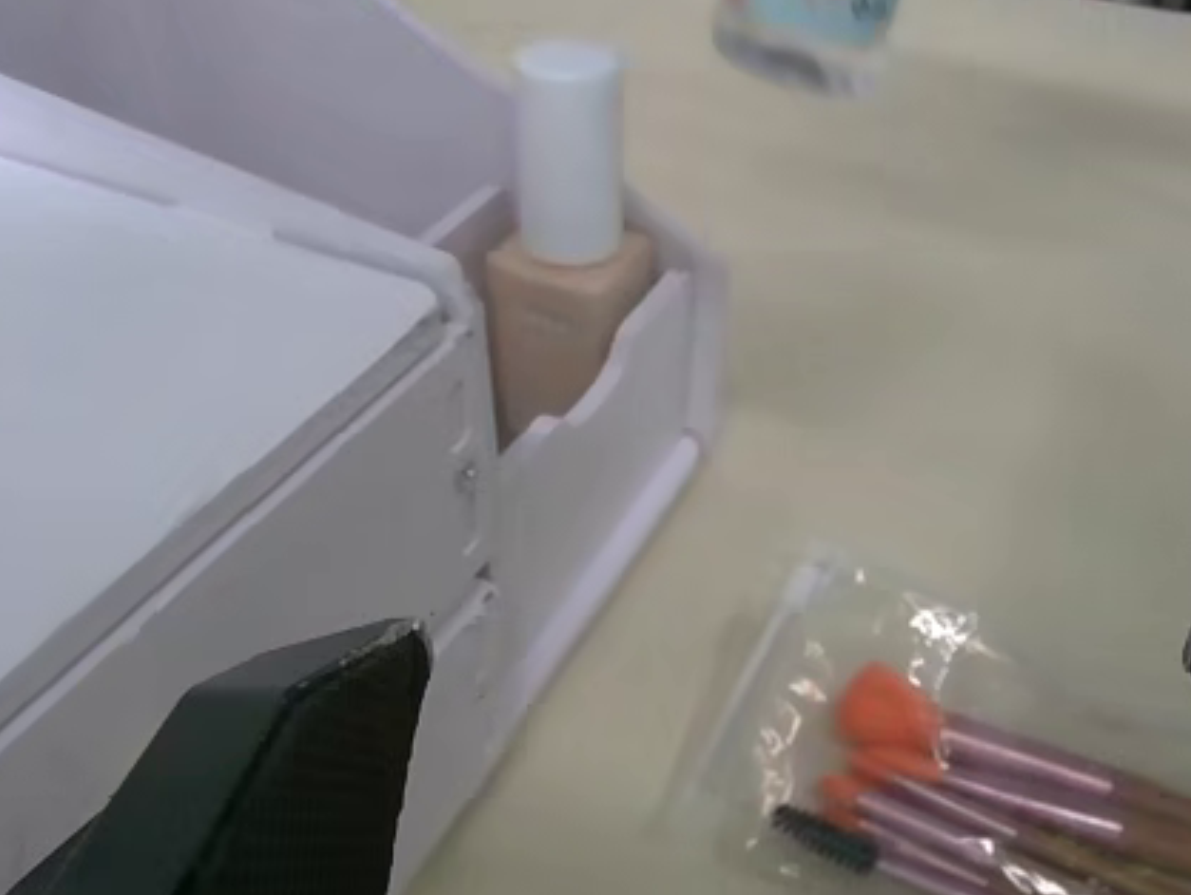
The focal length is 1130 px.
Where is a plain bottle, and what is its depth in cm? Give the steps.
Position in the image: (574, 272)
Edges: (508, 242), (651, 242)
Span in the image = 651 - 508 = 143 px
True span ≈ 3.4 cm
Depth = focal length × true span / span in the image = 1130 × 3.4 / 143 = 26.9 cm
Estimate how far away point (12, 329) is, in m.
0.155
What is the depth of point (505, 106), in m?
0.258
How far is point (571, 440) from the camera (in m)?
0.237
